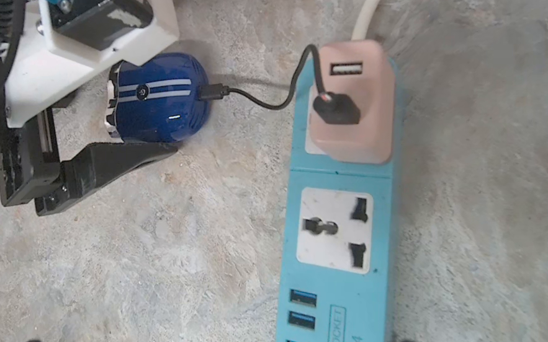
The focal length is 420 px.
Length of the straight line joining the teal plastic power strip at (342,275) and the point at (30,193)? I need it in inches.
6.6 inches
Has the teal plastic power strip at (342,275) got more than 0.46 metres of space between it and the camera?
No
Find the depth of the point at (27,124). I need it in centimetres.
20.0 centimetres
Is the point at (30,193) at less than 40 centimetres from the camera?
Yes
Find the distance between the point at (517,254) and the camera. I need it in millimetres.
212 millimetres
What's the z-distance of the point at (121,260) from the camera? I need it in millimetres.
287 millimetres
